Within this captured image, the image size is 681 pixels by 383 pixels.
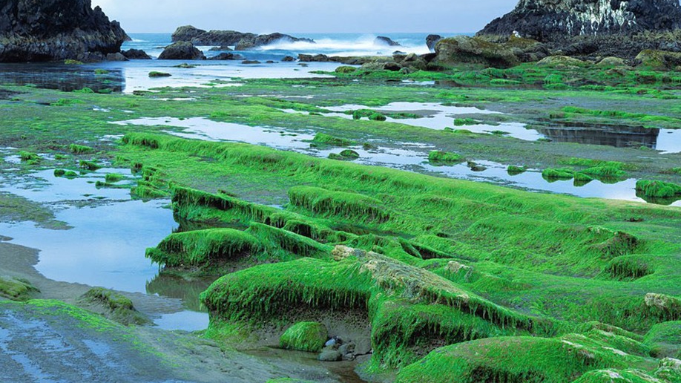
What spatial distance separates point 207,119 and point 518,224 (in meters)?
23.6

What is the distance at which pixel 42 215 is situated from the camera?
695 inches

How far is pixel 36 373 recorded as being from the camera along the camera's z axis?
26.0ft

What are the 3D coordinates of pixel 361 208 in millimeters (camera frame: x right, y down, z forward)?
(481, 376, 17699)

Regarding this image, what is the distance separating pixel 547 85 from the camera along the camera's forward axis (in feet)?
198

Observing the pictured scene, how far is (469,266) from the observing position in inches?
498

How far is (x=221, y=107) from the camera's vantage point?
40762mm

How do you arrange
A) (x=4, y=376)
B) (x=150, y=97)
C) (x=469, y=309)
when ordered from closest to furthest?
(x=4, y=376)
(x=469, y=309)
(x=150, y=97)

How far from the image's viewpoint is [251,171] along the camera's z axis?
22.9 metres

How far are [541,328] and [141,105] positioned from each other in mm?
34579

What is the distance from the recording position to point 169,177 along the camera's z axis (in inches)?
864

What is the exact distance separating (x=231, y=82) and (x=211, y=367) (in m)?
55.3

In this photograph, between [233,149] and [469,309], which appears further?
[233,149]

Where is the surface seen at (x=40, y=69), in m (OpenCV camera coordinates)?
(-30.01, -12.23, 80.15)

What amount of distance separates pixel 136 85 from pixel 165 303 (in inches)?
1938

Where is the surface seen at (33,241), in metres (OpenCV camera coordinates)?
(-5.98, 0.98, 15.59)

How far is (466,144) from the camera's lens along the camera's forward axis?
28.3 m

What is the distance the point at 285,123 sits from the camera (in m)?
34.9

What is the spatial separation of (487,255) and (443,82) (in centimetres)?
5240

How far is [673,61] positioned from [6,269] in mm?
74234

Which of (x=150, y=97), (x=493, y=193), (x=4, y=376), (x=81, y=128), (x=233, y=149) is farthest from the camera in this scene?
(x=150, y=97)

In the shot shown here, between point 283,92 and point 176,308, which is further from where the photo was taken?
point 283,92

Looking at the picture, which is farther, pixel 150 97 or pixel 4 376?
pixel 150 97
